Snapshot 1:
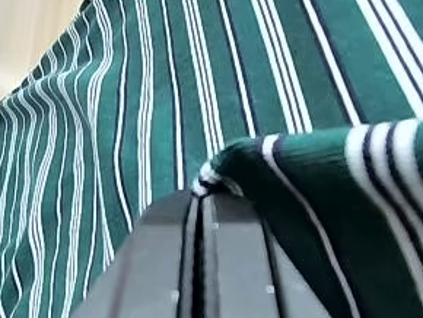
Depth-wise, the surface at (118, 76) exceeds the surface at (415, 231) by 0.160 meters.
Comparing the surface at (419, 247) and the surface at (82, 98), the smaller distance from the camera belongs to the surface at (419, 247).
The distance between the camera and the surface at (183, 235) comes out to 0.071 meters.
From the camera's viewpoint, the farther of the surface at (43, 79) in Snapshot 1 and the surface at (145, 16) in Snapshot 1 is the surface at (43, 79) in Snapshot 1.
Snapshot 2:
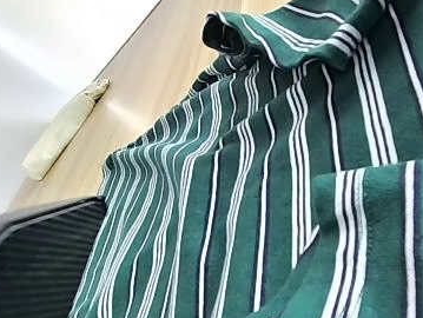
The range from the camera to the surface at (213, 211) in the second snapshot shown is 0.197 meters.
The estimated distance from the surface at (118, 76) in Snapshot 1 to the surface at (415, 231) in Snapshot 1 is 0.188 meters.
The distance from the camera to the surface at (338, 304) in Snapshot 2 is 0.090 meters.
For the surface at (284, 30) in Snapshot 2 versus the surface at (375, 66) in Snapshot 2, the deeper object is the surface at (284, 30) in Snapshot 2.
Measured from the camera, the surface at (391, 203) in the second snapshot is 0.102 meters away.
